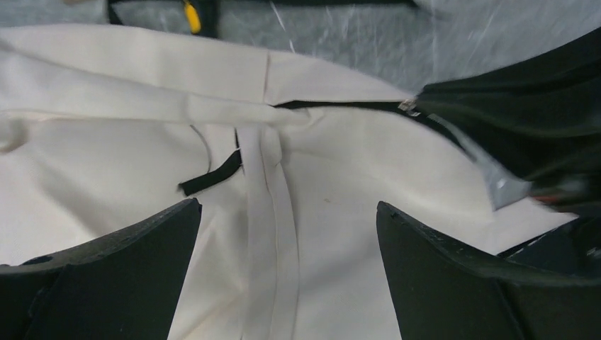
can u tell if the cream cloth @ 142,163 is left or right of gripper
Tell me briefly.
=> Left, I think.
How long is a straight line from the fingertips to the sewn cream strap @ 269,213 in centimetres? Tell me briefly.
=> Approximately 4.8 cm.
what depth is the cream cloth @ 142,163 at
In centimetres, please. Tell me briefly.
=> The depth is 19.9 cm.
